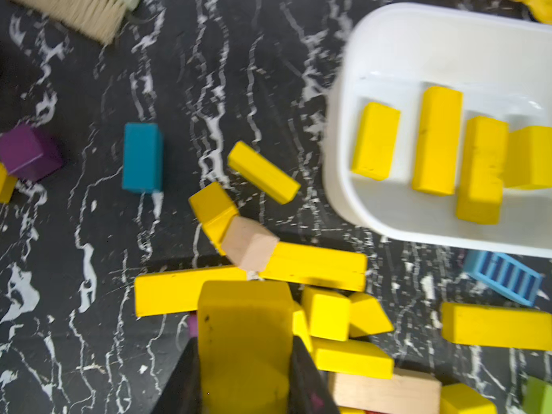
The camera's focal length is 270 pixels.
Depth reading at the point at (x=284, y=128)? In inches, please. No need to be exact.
10 inches.
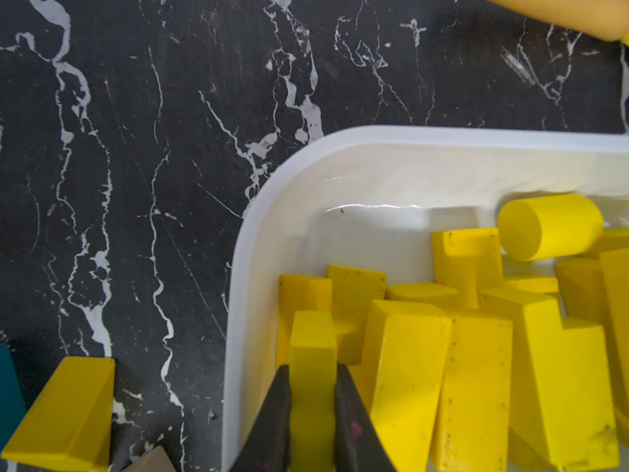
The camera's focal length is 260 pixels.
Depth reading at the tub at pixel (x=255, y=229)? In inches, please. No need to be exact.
3 inches.
